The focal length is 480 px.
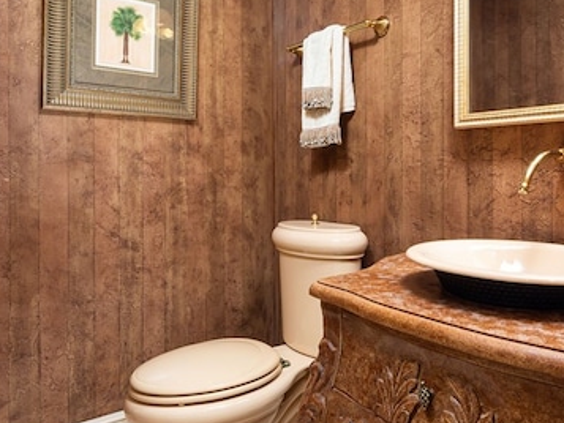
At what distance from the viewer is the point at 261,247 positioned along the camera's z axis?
2.18 m

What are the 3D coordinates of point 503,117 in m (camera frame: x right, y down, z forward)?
(0.60, -0.25, 1.25)

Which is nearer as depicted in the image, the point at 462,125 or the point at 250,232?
the point at 462,125

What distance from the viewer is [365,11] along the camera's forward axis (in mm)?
1706

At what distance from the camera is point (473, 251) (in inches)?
44.8

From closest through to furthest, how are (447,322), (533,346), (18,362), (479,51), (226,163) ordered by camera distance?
(533,346) → (447,322) → (479,51) → (18,362) → (226,163)

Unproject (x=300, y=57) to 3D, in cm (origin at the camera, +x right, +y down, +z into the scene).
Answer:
(9, -66, 205)

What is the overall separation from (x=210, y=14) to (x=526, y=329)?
180 cm

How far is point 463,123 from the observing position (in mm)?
1343

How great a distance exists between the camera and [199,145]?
6.61 feet

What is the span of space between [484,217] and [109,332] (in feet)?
4.58

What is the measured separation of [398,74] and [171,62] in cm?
90

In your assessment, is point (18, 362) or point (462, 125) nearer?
point (462, 125)

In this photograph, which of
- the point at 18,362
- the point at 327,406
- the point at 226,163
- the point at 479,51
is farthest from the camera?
the point at 226,163

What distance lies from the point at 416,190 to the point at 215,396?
880 millimetres

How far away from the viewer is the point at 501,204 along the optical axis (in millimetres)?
1295

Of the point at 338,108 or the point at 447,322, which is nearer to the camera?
the point at 447,322

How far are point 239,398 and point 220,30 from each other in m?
1.48

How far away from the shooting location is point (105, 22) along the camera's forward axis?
1808mm

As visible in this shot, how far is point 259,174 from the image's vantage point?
217 cm

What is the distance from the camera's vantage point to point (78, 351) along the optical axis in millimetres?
1784

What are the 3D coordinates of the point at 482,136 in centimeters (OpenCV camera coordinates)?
(58, -22, 134)

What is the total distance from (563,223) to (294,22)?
1.39 m
